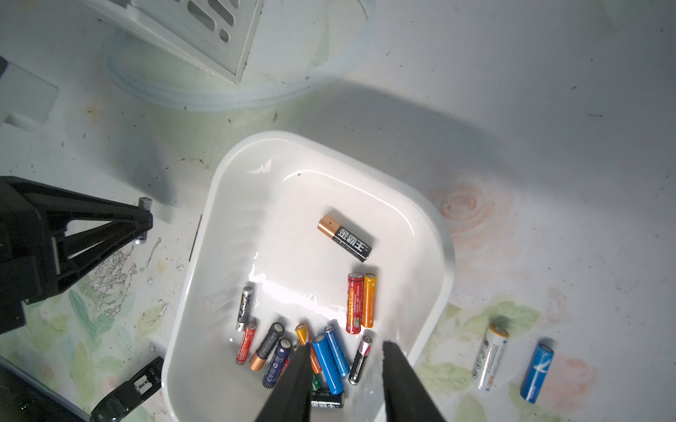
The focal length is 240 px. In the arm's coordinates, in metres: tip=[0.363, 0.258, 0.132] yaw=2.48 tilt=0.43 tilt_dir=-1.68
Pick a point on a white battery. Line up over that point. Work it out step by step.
White battery: pixel (494, 341)
Spot straight below the gripper: (341, 352)
Gap right in the image ~ 0.096 m
Gap up in the image ~ -0.048 m (measured parallel to the ground, though from here the point appears above the landing spot)
Image right, in the arm's axes = (cos(yaw), sin(yaw)) = (cos(2.48), sin(2.48)) = (-0.789, 0.614)
Image up, in the arm's axes = (-sin(yaw), cos(yaw)) = (-0.614, -0.789)
Move = gap right * image right + gap up * image up = 0.096 * (-0.789, 0.614) + (-0.048) * (-0.614, -0.789) = (-0.046, 0.097) m
Target = tip + move = (0.363, 0.258) + (-0.046, 0.097) = (0.317, 0.355) m
Distance to move = sqrt((-0.046)**2 + 0.097**2) = 0.107 m
Lined up before the move (within 0.02 m)? 0.107 >= 0.02, so no
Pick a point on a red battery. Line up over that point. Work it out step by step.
Red battery: pixel (355, 279)
Spot straight below the gripper: (341, 352)
Gap right in the image ~ -0.013 m (measured parallel to the ground, though from here the point appears right of the landing spot)
Gap up in the image ~ -0.010 m (measured parallel to the ground, though from here the point appears above the landing spot)
Image right, in the arm's axes = (cos(yaw), sin(yaw)) = (cos(2.48), sin(2.48)) = (-0.789, 0.614)
Image up, in the arm's axes = (-sin(yaw), cos(yaw)) = (-0.614, -0.789)
Move = gap right * image right + gap up * image up = -0.013 * (-0.789, 0.614) + (-0.010) * (-0.614, -0.789) = (0.016, 0.000) m
Target = tip + move = (0.363, 0.258) + (0.016, 0.000) = (0.379, 0.258) m
Distance to move = sqrt(0.016**2 + 0.000**2) = 0.016 m
Lined up before the move (within 0.02 m)? 0.016 < 0.02, so yes
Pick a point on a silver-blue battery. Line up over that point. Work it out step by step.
Silver-blue battery: pixel (339, 356)
Spot straight below the gripper: (341, 352)
Gap right in the image ~ -0.029 m
Gap up in the image ~ -0.082 m
Image right, in the arm's axes = (cos(yaw), sin(yaw)) = (cos(2.48), sin(2.48)) = (-0.789, 0.614)
Image up, in the arm's axes = (-sin(yaw), cos(yaw)) = (-0.614, -0.789)
Move = gap right * image right + gap up * image up = -0.029 * (-0.789, 0.614) + (-0.082) * (-0.614, -0.789) = (0.073, 0.047) m
Target = tip + move = (0.363, 0.258) + (0.073, 0.047) = (0.436, 0.305) m
Distance to move = sqrt(0.073**2 + 0.047**2) = 0.087 m
Lined up before the move (within 0.02 m)? 0.087 >= 0.02, so no
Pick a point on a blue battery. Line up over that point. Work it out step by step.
Blue battery: pixel (543, 355)
Spot straight below the gripper: (341, 352)
Gap right in the image ~ 0.133 m
Gap up in the image ~ -0.056 m
Image right, in the arm's axes = (cos(yaw), sin(yaw)) = (cos(2.48), sin(2.48)) = (-0.789, 0.614)
Image up, in the arm's axes = (-sin(yaw), cos(yaw)) = (-0.614, -0.789)
Move = gap right * image right + gap up * image up = 0.133 * (-0.789, 0.614) + (-0.056) * (-0.614, -0.789) = (-0.071, 0.126) m
Target = tip + move = (0.363, 0.258) + (-0.071, 0.126) = (0.292, 0.384) m
Distance to move = sqrt((-0.071)**2 + 0.126**2) = 0.145 m
Lined up before the move (within 0.02 m)? 0.145 >= 0.02, so no
